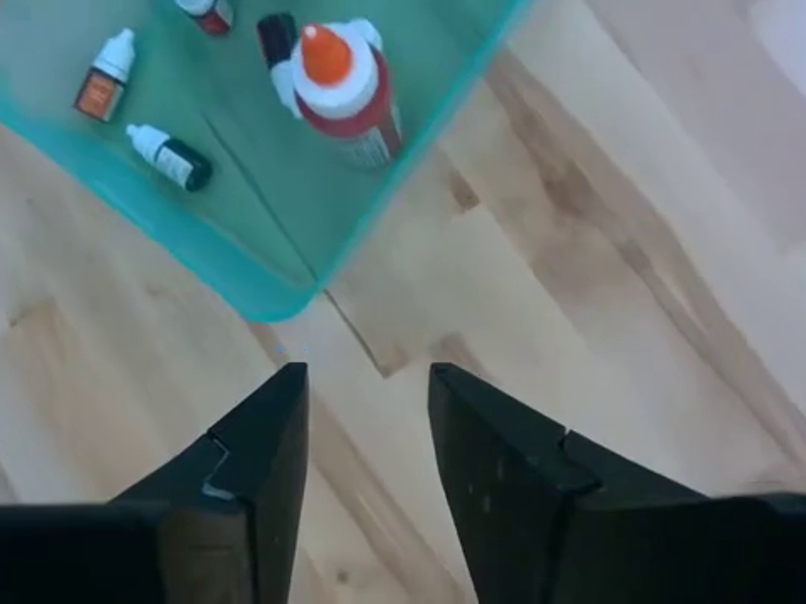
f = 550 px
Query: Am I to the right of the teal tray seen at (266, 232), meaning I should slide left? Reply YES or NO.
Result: YES
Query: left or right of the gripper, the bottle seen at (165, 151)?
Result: Left
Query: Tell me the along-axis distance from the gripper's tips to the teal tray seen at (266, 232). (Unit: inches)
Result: 7 inches
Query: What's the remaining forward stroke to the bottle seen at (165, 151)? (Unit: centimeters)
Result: 18 centimeters
